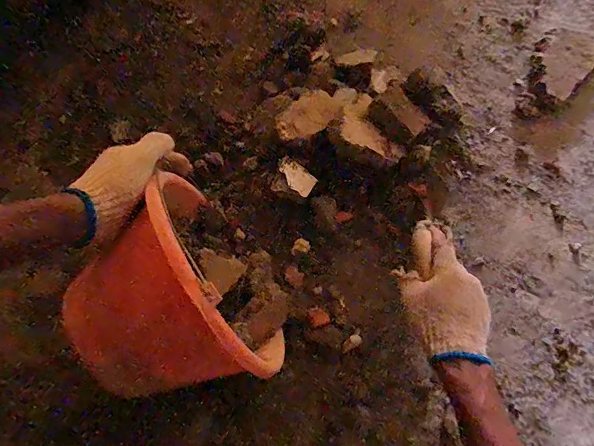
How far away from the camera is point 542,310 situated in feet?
1.842

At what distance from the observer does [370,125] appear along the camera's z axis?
546 mm

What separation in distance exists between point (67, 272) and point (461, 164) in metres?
0.564

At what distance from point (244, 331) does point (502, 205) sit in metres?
0.446

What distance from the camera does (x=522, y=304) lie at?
1.857 feet

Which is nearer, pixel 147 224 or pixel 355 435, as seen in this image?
pixel 147 224

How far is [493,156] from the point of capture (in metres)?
0.634

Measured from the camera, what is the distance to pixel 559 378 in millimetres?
539

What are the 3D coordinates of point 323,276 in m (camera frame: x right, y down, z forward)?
(0.038, 0.077, 0.554)

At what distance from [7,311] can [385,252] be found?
1.442 feet

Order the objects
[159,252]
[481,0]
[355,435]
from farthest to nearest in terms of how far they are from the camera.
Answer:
[481,0], [355,435], [159,252]

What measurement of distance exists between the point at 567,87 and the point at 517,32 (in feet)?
0.462

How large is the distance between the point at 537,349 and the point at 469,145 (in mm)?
323

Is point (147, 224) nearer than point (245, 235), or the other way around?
point (147, 224)

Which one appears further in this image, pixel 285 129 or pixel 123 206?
pixel 285 129

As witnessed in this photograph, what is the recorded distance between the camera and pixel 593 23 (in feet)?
2.374

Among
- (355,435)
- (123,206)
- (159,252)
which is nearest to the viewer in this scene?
(123,206)

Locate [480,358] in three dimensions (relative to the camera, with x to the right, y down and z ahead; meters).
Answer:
(0.186, 0.137, 0.392)

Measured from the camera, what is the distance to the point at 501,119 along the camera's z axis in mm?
649

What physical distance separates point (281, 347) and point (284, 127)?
0.291 m

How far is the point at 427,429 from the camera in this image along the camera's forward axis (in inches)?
20.25

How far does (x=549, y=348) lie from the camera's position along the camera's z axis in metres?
0.547

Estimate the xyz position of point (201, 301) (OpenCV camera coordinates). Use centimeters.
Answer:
(-8.2, 6.8, 33.2)
